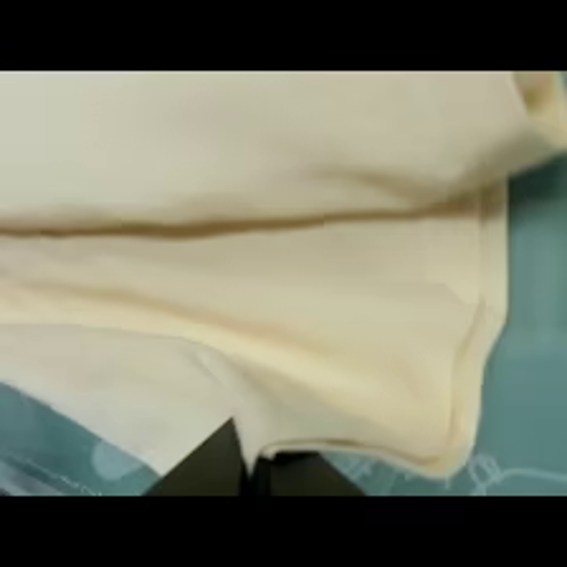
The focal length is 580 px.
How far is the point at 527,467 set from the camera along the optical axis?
202 mm

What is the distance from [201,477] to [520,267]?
115mm

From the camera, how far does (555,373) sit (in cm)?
18.3

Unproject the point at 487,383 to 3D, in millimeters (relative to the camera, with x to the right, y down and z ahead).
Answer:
(83, 24, 201)

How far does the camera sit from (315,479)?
0.14m

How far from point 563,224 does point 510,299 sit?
0.098 ft

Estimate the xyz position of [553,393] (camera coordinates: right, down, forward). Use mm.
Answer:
(98, 25, 187)

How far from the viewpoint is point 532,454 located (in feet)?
0.65

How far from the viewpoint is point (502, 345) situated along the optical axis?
0.19 meters

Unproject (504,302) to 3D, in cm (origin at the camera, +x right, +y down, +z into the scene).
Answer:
(8.4, -0.4, 18.8)

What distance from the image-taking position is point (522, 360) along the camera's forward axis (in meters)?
0.19

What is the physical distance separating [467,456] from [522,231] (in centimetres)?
8.9

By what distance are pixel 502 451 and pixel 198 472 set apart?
122 mm

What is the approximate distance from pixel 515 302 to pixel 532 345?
1.5 centimetres

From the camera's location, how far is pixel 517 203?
0.564 ft

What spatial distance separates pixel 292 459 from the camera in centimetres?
15.2

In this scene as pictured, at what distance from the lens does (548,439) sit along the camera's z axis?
7.63 inches

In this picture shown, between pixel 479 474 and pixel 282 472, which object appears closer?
pixel 282 472

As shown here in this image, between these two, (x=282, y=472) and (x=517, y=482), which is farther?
(x=517, y=482)

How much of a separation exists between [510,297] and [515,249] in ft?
0.05
